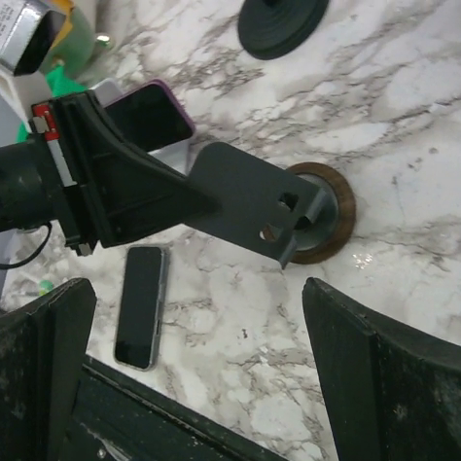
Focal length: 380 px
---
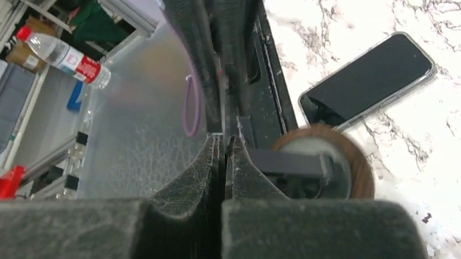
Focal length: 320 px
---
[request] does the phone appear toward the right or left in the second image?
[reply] right
